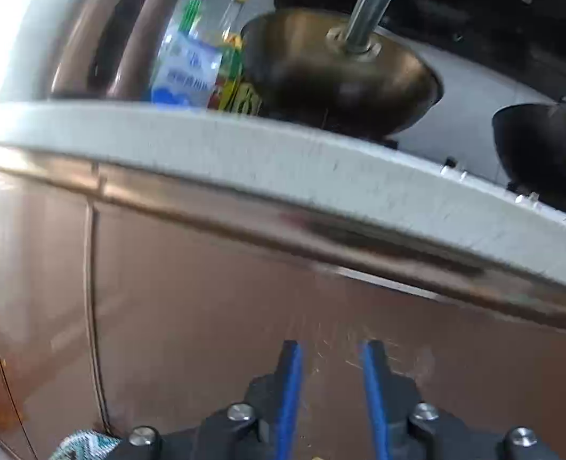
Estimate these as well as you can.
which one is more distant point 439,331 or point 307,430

I think point 307,430.

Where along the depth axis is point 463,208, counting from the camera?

I'd estimate 7.2 inches.

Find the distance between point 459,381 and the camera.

Somewhere near 8.1 inches.

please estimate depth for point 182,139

8.5 inches, roughly.

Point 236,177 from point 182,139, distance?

Just about 2.0 inches.

